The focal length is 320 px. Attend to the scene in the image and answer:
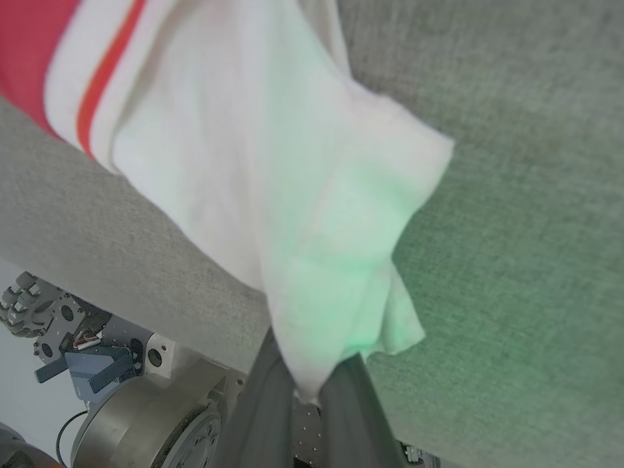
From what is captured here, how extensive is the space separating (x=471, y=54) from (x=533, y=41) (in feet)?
0.04

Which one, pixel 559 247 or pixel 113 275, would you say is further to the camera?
pixel 113 275

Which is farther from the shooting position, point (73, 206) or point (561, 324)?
point (73, 206)

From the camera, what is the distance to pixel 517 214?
0.07 metres

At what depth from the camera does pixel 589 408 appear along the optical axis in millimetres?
85

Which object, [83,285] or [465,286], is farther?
[83,285]

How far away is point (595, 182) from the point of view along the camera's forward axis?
0.07 meters

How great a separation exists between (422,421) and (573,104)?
100mm

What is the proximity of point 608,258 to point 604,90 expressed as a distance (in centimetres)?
3.5

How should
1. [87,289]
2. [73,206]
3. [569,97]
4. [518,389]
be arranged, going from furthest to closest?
[87,289], [73,206], [518,389], [569,97]

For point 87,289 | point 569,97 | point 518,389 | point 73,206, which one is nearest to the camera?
point 569,97

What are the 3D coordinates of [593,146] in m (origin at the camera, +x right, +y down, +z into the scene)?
(0.056, -0.017, 0.064)

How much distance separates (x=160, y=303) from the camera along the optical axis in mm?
123

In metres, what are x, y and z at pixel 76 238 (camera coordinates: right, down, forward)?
(-0.094, 0.002, 0.123)

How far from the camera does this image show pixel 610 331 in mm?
76

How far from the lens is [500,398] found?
92mm

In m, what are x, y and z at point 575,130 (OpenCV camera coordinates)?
(0.053, -0.021, 0.064)

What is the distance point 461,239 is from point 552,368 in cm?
4.3

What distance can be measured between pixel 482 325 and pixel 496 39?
0.218ft

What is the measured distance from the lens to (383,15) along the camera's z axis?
6.7 centimetres

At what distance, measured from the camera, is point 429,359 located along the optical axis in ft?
0.32

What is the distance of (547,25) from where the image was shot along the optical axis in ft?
0.20
